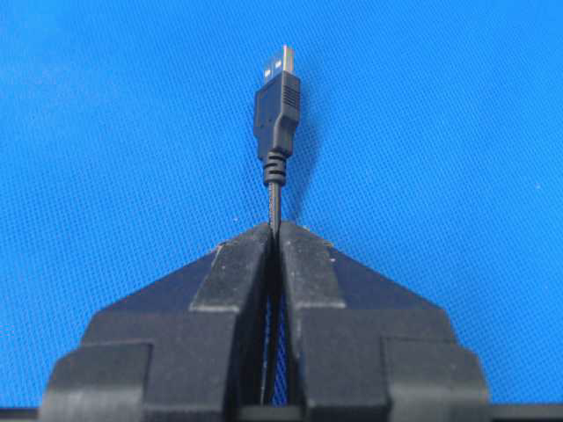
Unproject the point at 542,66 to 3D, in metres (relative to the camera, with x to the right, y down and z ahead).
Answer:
(0.091, -0.052, 0.196)

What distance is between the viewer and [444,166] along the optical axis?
0.591 feet

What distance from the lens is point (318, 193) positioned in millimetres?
182

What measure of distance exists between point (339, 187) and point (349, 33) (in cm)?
5.6

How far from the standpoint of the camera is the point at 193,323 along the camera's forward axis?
0.077 m

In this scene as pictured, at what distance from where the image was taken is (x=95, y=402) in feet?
0.210

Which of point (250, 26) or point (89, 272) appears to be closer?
point (89, 272)

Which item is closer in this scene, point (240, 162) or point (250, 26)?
point (240, 162)

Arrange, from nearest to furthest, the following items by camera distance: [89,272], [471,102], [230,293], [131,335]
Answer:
[131,335]
[230,293]
[89,272]
[471,102]

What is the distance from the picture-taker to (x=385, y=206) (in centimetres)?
18.2

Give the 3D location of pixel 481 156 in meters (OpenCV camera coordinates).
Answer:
(0.066, -0.020, 0.186)

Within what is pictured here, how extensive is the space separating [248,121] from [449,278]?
80 mm

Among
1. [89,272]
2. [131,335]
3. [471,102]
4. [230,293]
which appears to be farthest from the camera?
[471,102]

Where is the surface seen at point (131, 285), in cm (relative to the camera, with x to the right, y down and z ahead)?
(-4.2, 1.9, 16.6)

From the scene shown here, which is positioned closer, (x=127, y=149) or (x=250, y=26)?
(x=127, y=149)

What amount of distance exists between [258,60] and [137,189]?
0.061 meters

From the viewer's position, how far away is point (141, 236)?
0.165 meters

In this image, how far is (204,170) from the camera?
174mm

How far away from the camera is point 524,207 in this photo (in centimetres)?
18.3

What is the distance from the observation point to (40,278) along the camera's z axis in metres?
0.159

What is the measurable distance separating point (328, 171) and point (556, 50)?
0.093 meters

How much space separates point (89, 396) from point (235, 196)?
115 millimetres

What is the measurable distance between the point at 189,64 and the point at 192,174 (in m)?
0.041
